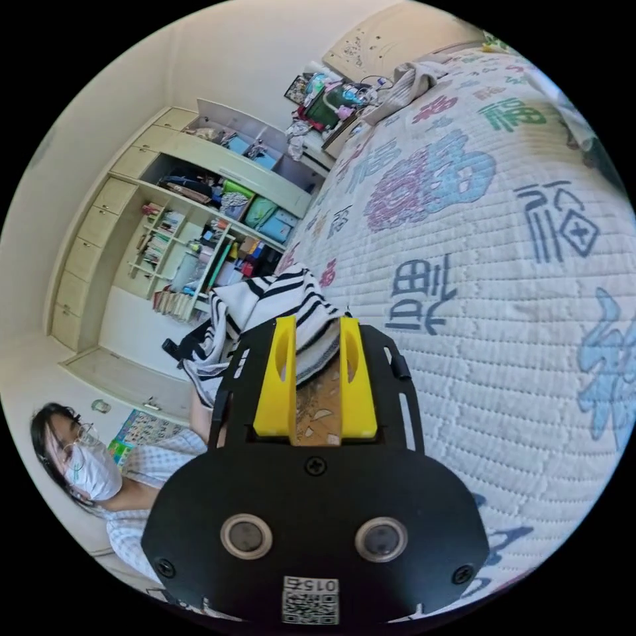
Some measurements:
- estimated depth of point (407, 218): 17 centimetres
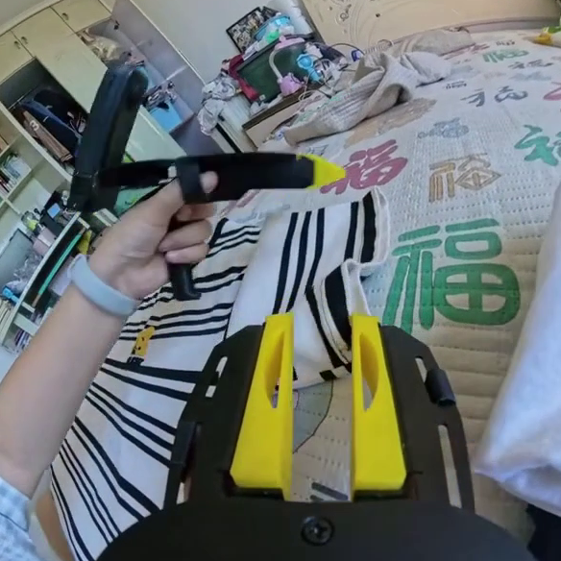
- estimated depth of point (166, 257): 22 centimetres
